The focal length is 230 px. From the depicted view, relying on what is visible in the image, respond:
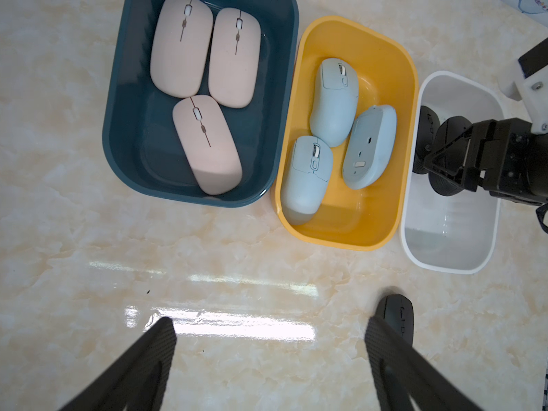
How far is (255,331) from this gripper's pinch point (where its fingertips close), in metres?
0.236

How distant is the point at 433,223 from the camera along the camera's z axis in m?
0.378

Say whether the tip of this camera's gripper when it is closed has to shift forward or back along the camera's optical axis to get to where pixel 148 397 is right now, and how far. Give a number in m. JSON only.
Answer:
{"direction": "back", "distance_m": 0.017}

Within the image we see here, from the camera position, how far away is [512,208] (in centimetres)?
42.9

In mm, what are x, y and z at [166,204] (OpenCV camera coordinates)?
(-129, -1, 276)

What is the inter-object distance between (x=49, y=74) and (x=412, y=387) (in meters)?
0.379

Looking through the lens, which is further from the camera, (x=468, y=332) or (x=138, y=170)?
(x=468, y=332)

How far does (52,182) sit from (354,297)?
1.313 feet

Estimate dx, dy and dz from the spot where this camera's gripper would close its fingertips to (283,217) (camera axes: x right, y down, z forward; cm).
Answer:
(1.0, -3.7, 14.9)

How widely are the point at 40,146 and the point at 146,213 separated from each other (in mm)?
123

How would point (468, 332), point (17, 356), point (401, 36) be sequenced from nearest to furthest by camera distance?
point (17, 356), point (401, 36), point (468, 332)

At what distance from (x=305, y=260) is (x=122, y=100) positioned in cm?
27.2

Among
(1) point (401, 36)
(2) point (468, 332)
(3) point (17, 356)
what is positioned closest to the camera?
(3) point (17, 356)

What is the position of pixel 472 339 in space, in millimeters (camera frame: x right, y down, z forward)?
(344, 217, 405)

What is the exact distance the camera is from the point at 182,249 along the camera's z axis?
0.281 meters

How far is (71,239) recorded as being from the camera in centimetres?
25.1

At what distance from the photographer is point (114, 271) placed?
10.32 inches

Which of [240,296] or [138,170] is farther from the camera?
[240,296]

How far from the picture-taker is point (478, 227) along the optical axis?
0.343 meters

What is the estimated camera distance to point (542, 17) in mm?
463

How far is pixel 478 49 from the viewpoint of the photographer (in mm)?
404

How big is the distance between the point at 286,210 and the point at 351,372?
9.88 inches

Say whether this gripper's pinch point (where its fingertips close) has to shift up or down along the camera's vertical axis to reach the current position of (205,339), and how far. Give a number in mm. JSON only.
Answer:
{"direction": "down", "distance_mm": 108}

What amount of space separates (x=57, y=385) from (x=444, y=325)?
0.536m

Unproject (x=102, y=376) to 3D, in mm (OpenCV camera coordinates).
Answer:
(-48, 45, 65)

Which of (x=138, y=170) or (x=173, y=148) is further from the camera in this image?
(x=173, y=148)

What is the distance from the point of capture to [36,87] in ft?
0.789
